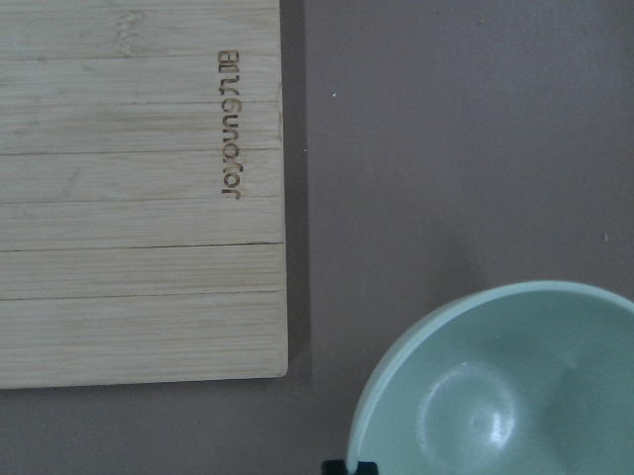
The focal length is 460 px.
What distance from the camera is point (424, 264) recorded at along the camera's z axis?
0.775 feet

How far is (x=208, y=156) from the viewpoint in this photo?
0.715 ft

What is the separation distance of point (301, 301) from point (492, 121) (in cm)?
13.6

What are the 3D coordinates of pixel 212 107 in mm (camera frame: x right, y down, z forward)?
(-50, -63, 218)

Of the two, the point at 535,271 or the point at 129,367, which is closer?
the point at 129,367

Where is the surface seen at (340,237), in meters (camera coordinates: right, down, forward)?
(0.012, -0.002, 0.234)

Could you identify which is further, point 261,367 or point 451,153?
point 451,153

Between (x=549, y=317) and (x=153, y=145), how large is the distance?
0.190 m

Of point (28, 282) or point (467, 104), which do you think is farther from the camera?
point (467, 104)

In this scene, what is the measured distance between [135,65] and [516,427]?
0.795ft

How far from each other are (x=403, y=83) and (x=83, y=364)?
208 millimetres

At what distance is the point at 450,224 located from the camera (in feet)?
0.778

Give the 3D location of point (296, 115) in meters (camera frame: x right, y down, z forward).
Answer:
(-0.011, -0.064, 0.234)

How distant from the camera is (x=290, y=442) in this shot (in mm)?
231

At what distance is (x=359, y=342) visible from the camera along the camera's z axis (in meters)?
0.234

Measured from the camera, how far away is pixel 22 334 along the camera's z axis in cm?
21.3

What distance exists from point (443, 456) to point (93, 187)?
20.2cm

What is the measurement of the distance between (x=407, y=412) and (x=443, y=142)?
0.437 ft

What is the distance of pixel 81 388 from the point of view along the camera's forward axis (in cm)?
22.7

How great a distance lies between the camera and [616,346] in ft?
0.602

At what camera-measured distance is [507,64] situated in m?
0.240
